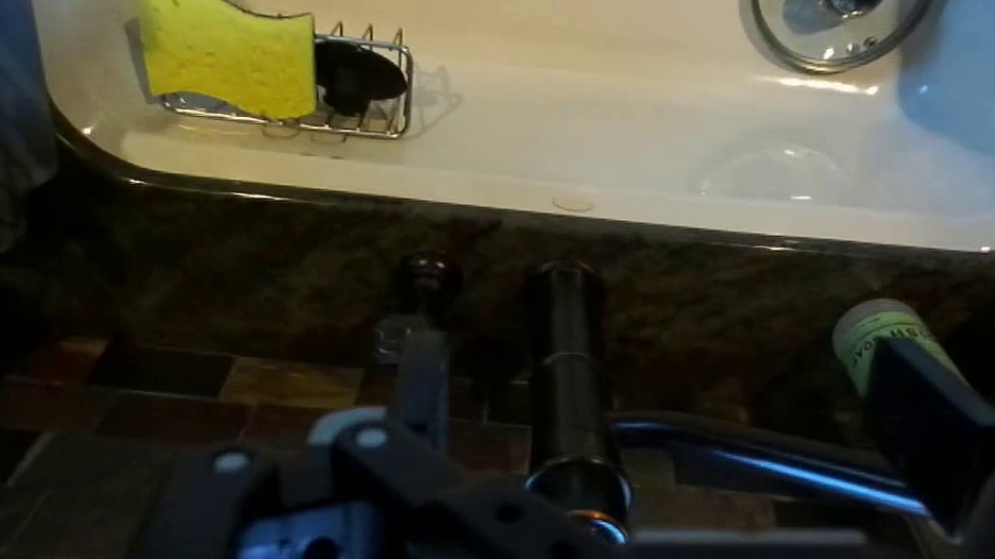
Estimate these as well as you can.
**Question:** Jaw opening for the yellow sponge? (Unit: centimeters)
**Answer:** I'd put it at 6.5cm.

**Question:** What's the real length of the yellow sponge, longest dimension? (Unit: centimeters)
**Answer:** Somewhere around 11.7cm.

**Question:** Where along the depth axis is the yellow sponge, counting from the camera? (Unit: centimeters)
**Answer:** Depth: 54.1cm.

